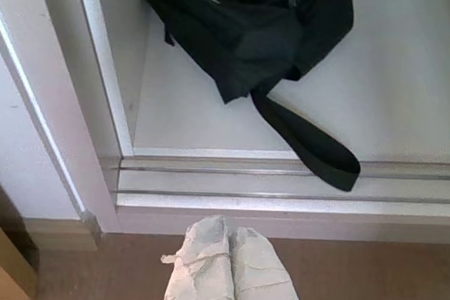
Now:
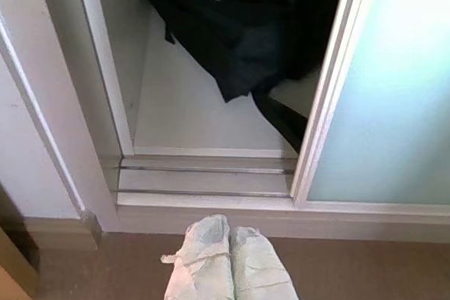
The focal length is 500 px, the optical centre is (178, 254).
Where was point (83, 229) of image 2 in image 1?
[83, 230]
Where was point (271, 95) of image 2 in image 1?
[270, 96]
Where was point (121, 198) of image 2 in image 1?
[120, 198]
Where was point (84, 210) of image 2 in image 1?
[83, 211]
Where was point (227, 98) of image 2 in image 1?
[226, 99]
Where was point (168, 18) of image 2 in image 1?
[167, 20]
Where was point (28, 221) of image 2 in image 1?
[28, 221]
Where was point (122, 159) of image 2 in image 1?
[122, 160]
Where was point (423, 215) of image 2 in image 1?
[421, 215]
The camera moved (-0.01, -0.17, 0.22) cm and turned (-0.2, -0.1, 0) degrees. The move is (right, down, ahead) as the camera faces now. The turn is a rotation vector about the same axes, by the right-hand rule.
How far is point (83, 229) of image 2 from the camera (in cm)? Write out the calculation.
In image 1: (83, 230)
Lens distortion: small
Without the rotation = (83, 230) rotated by (0.2, 0.1, 0) degrees = (84, 228)
Disparity in x = 84 - 83 = 1 px, too small to triangulate
Depth: about 75.1 cm
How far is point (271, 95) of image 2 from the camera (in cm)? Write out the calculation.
In image 1: (270, 96)
Lens distortion: small
Without the rotation = (270, 96) rotated by (0.2, 0.1, 0) degrees = (271, 94)
Disparity in y = 94 - 95 = -1 px, too small to triangulate
Depth: about 78.4 cm
